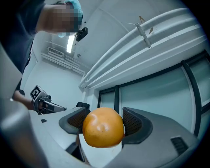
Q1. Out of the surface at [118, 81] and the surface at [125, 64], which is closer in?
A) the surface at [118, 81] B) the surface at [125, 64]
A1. B

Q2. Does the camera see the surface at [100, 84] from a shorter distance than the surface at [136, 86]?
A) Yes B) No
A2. B

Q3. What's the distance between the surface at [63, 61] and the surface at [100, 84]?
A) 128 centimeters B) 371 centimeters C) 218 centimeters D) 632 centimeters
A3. C

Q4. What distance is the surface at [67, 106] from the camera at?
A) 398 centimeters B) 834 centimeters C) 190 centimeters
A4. C

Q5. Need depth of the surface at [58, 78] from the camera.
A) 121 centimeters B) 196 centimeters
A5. B

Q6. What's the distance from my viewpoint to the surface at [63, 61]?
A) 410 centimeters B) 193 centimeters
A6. B

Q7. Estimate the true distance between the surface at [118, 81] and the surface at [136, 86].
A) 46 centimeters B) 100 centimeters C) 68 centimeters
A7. A

